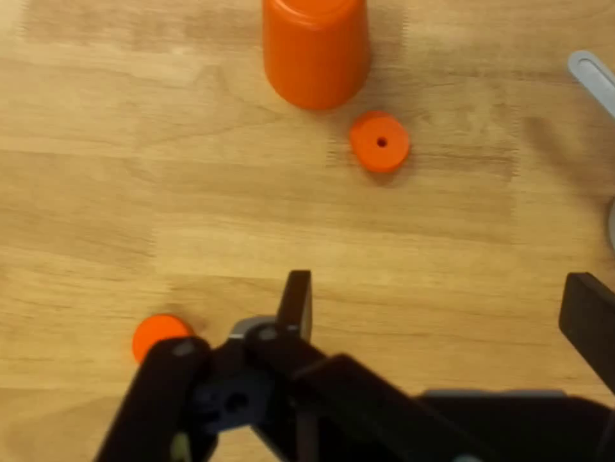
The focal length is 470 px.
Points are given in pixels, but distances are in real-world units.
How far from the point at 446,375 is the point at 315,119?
0.639ft

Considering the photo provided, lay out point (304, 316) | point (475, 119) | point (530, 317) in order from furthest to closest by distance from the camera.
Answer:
point (475, 119), point (530, 317), point (304, 316)

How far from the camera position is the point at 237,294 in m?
0.313

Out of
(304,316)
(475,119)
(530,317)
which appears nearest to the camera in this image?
(304,316)

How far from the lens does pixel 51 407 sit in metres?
0.307

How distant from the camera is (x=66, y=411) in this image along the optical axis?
1.006ft

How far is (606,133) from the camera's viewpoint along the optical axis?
0.321 m

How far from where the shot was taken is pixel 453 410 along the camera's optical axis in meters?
0.088

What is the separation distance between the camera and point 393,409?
82 millimetres

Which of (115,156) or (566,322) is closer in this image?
(566,322)

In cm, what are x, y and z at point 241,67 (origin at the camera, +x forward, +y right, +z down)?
(33.8, -4.6, -11.5)

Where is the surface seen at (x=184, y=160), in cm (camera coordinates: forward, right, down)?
(32.9, -8.3, -4.8)

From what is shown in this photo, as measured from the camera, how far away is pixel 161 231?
1.056ft

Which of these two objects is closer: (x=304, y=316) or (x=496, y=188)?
(x=304, y=316)

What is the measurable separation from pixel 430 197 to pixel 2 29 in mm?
320

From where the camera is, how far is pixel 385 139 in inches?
12.03

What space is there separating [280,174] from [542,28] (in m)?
0.222

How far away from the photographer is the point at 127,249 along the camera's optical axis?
32.1cm

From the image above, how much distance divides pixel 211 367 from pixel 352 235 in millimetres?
215

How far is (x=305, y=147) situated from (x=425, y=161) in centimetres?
8.4

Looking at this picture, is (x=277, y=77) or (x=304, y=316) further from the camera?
(x=277, y=77)

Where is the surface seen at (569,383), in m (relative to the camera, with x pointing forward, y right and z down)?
(0.295, 0.172, 0.100)

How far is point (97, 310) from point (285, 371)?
252mm
